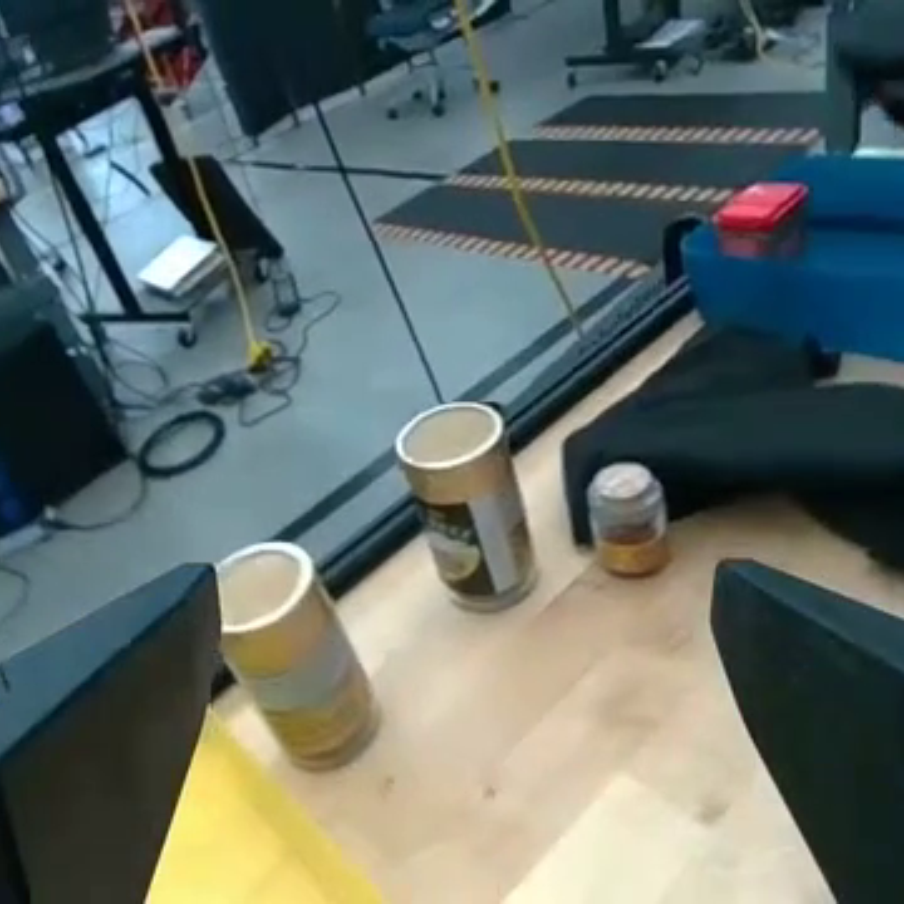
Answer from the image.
Query: Of the right or left border of the picture, which does the jar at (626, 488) sit away from?
A. left
B. right
Result: A
Query: If the centre marker had to be moved to sit on the jar, should the marker go left or right?
A. left
B. right
Result: B
Query: Hit the tan spice cylinder at (297, 666) from its left side, as seen in the image: would it move toward the picture's middle?
A. yes
B. no
Result: A
